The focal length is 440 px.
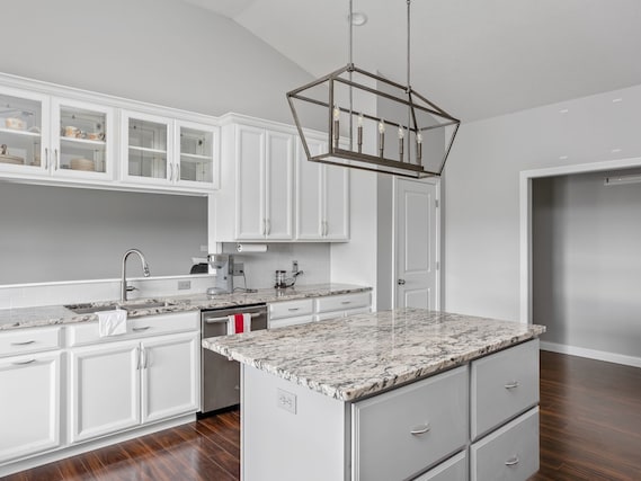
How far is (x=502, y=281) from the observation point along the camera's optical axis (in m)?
5.00

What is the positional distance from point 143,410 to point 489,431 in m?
2.22

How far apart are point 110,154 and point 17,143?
574mm

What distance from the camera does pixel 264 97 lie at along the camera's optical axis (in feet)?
14.7

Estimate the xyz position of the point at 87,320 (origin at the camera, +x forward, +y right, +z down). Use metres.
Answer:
(2.75, -1.48, 0.51)

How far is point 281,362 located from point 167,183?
2269 mm

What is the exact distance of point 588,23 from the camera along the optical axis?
3483 mm

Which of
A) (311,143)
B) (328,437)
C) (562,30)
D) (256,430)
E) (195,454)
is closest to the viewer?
(328,437)

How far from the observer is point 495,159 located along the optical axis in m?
5.09

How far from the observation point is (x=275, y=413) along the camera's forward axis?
5.70 feet

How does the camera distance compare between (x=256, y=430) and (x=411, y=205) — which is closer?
(x=256, y=430)

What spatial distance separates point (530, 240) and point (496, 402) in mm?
3173

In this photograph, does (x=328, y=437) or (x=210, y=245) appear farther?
(x=210, y=245)

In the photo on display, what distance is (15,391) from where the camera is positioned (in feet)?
8.21

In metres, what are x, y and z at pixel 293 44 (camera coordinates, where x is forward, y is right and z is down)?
(4.46, -0.28, -1.99)

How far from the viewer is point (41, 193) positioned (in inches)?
127

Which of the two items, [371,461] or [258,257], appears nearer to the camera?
[371,461]

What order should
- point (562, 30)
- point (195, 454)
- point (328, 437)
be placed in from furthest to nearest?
point (562, 30), point (195, 454), point (328, 437)

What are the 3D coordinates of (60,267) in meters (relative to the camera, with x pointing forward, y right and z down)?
(3.32, -1.99, 0.21)

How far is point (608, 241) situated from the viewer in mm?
5132

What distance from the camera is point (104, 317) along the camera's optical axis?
9.14ft

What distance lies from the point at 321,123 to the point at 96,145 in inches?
98.8

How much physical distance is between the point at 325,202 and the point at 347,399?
3.25m
